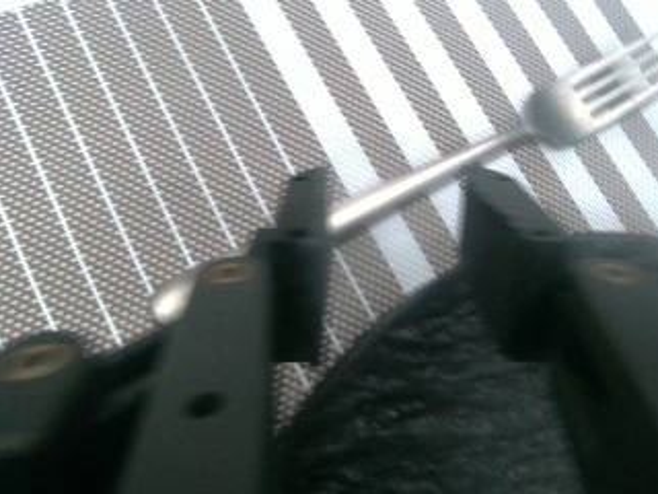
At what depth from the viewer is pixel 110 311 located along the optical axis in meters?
0.126

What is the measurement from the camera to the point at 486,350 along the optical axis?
113 millimetres

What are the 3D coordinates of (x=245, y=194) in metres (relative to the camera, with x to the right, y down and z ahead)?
(-0.024, -0.016, 0.135)

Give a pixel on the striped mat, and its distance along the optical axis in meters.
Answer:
[87,132], 0.137 meters

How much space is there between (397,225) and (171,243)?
66mm

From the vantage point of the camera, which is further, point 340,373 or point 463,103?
point 463,103

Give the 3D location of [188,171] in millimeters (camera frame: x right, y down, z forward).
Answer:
(-41, -22, 136)

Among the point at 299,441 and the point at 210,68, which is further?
the point at 210,68

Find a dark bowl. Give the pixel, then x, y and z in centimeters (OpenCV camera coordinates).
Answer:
[467,412], at (3.6, 4.3, 11.2)

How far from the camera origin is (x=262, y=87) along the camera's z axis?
144mm

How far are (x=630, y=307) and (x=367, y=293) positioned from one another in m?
0.074

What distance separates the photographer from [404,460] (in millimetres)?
108

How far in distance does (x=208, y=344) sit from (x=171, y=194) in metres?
0.081

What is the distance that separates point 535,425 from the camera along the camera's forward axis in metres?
0.114

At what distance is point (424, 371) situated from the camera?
4.31 inches

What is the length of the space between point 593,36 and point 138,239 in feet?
0.562

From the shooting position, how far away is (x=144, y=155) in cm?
13.6

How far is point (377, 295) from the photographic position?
5.13 inches

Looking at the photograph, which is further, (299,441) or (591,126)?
(591,126)

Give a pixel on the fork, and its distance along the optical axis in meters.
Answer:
(445, 169), 0.141 meters
